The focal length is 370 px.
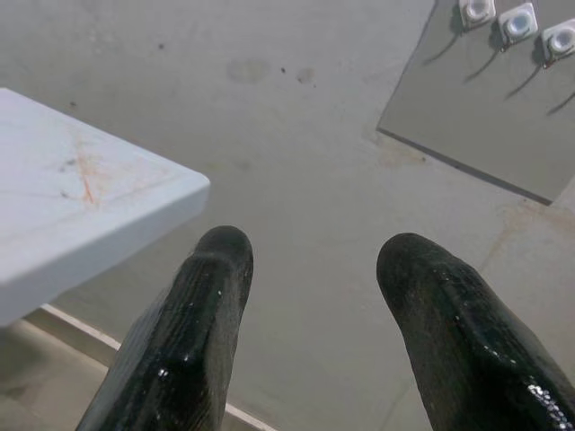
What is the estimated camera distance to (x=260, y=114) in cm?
65.9

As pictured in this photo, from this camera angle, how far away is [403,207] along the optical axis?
633mm

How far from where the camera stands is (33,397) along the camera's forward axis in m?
0.846

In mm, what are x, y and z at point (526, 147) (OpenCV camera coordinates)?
(350, -102, 547)

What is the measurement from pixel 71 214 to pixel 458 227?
22.02 inches

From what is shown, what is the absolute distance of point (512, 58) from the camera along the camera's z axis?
514mm

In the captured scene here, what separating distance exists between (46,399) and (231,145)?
0.742m

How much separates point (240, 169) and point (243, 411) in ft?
2.033

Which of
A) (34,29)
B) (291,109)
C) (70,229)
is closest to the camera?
(70,229)

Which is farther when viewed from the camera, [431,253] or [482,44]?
[482,44]

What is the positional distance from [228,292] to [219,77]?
0.659 m

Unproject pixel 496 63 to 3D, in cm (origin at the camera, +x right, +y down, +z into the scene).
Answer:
(29.2, -21.8, 52.2)

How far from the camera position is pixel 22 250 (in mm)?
262

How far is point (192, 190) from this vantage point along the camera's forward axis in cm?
43.6

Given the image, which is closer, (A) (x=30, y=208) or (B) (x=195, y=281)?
(B) (x=195, y=281)

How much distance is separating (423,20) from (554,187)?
32.0cm

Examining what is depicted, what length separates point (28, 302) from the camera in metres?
0.252

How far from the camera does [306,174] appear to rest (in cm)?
66.7

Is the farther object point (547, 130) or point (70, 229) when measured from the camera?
point (547, 130)

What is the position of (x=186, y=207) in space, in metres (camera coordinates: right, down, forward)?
(-0.123, -0.009, 0.423)

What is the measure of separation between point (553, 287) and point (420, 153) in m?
0.313

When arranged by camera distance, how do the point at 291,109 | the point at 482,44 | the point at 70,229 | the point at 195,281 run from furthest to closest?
the point at 291,109, the point at 482,44, the point at 70,229, the point at 195,281

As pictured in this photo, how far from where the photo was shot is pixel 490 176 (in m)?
0.575
